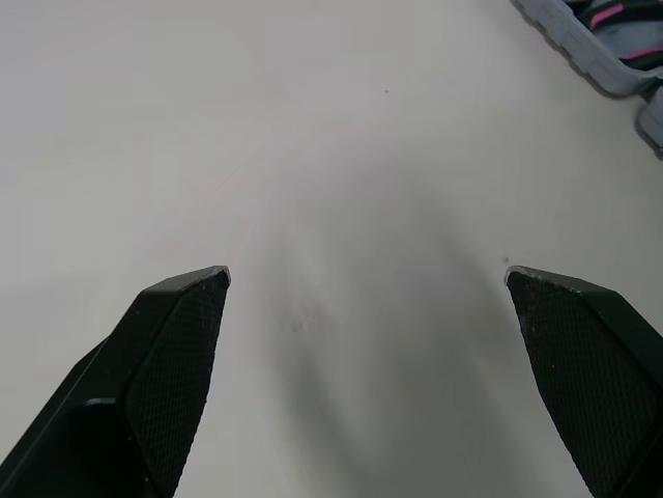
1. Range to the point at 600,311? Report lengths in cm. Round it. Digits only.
7
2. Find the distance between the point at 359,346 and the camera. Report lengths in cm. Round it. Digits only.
17
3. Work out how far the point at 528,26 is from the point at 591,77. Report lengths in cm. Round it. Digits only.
5
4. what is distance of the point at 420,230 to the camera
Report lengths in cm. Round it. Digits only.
19
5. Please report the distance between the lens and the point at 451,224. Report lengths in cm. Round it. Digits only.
20
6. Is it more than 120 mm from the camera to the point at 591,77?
yes
